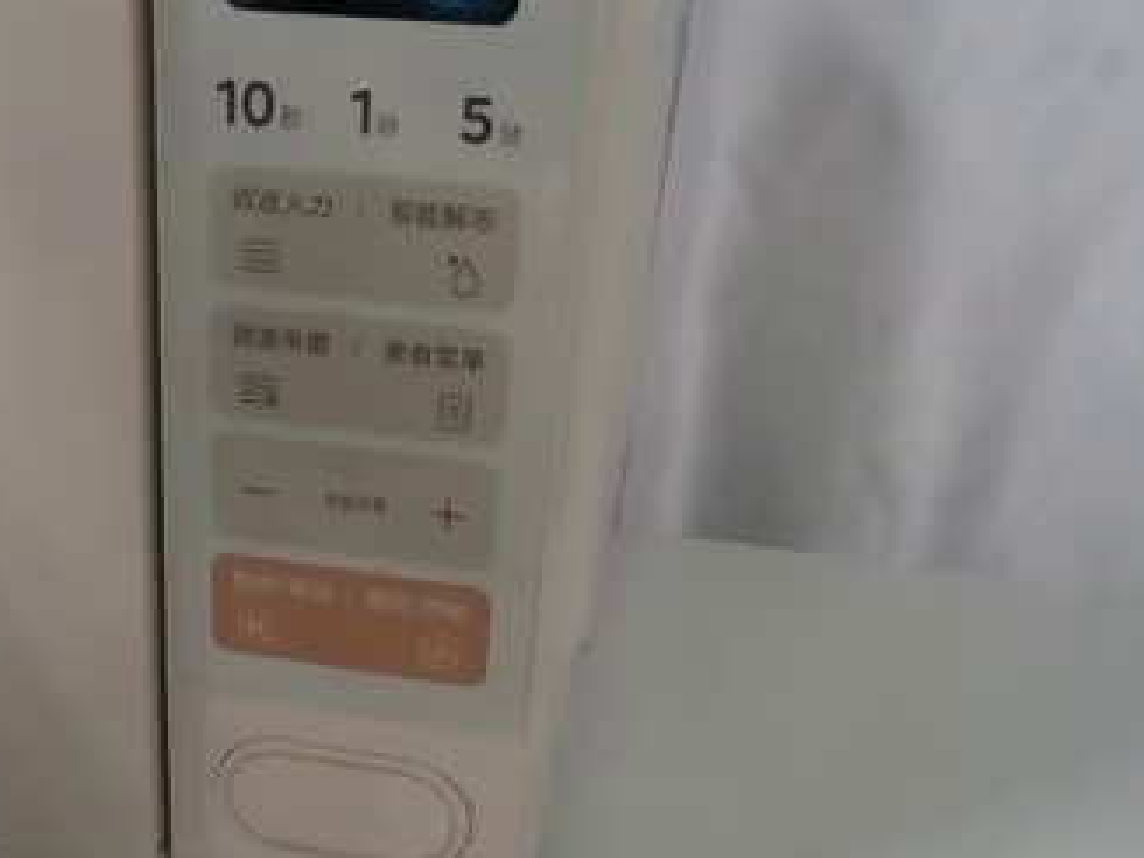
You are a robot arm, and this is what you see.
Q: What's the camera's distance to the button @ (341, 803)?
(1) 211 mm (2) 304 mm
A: (2) 304 mm
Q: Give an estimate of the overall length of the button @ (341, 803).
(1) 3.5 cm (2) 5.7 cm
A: (2) 5.7 cm
